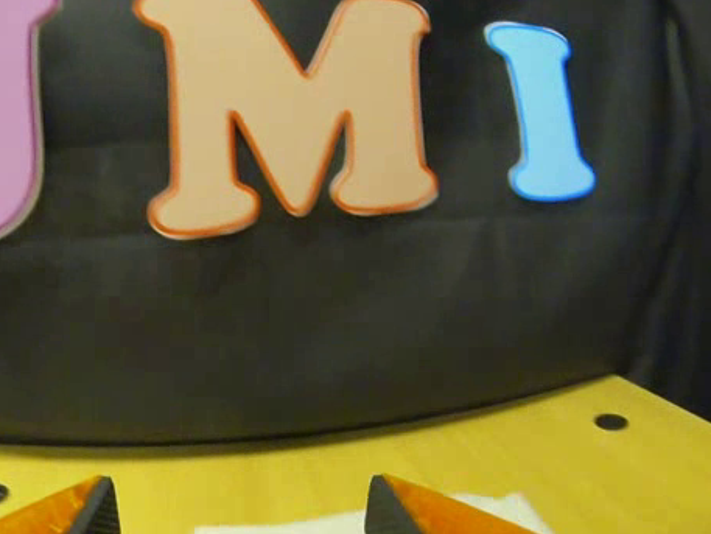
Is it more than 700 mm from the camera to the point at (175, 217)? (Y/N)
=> N
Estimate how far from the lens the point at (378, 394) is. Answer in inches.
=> 24.1 in
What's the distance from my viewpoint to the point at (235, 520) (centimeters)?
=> 43.6 cm
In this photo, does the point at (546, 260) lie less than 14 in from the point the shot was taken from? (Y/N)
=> N
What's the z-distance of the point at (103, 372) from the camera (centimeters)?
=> 49.2 cm
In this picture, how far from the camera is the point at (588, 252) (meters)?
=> 0.694 m
